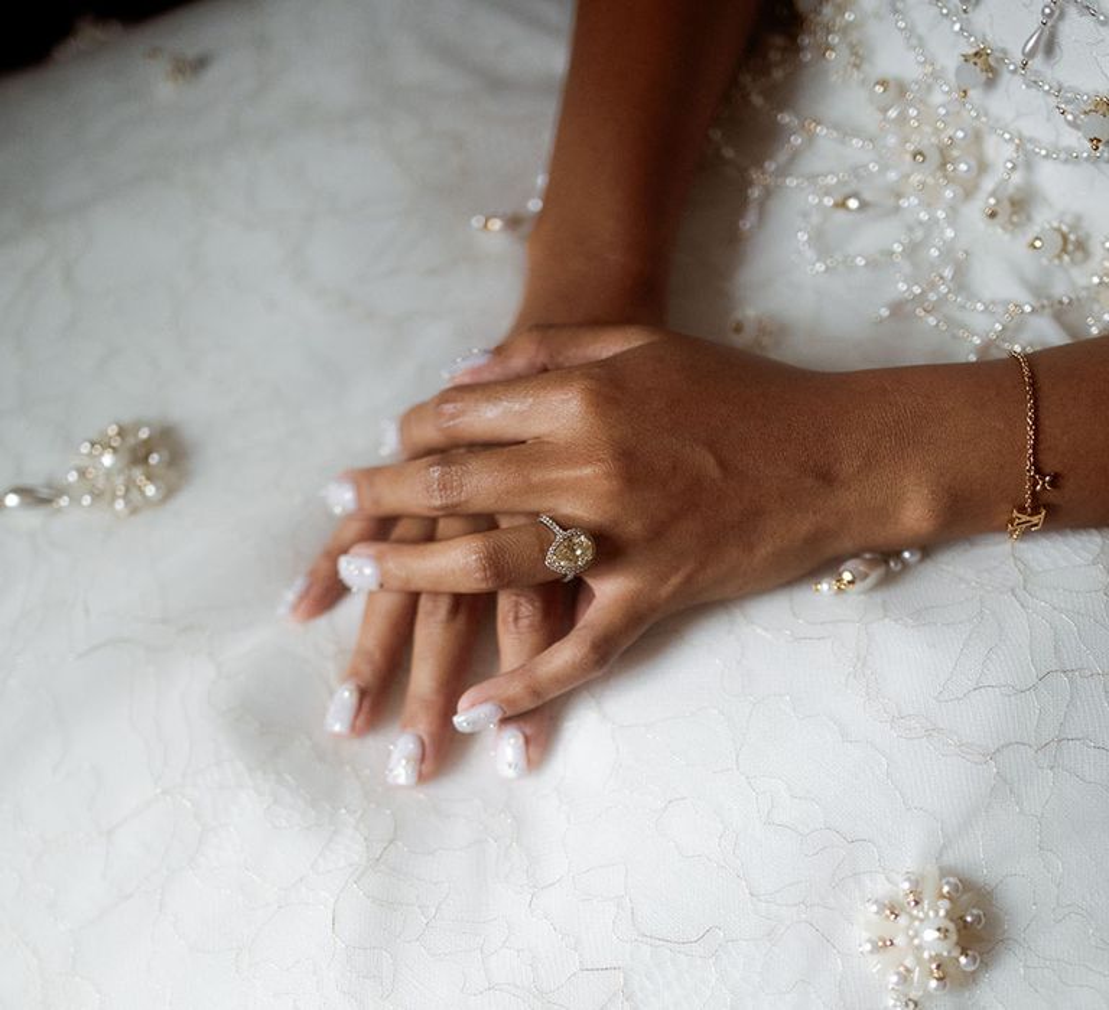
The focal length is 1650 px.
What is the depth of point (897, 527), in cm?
53.0
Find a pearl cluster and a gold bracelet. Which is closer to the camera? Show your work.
Pearl cluster: pixel (922, 937), depth ≈ 45.7 cm
Gold bracelet: pixel (1030, 468), depth ≈ 52.7 cm
Compare the depths: 45.7 < 52.7
Closer to the camera: pearl cluster
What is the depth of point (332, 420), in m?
0.595
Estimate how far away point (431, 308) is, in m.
0.613
